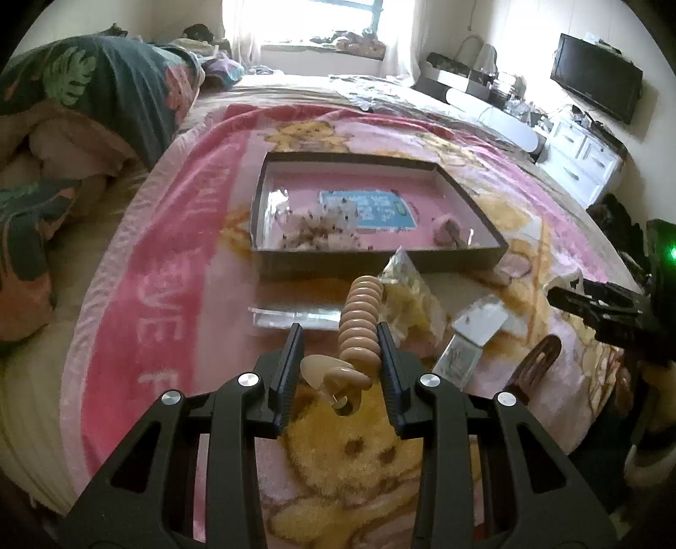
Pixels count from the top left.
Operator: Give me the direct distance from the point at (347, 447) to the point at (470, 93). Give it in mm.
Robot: 2575 mm
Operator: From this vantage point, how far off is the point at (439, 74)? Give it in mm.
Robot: 1956 mm
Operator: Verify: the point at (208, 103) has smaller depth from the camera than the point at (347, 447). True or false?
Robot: False
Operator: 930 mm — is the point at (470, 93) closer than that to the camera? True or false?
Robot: False
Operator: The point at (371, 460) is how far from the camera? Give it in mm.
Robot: 143 mm
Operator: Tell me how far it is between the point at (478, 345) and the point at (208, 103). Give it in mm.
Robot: 1041 mm
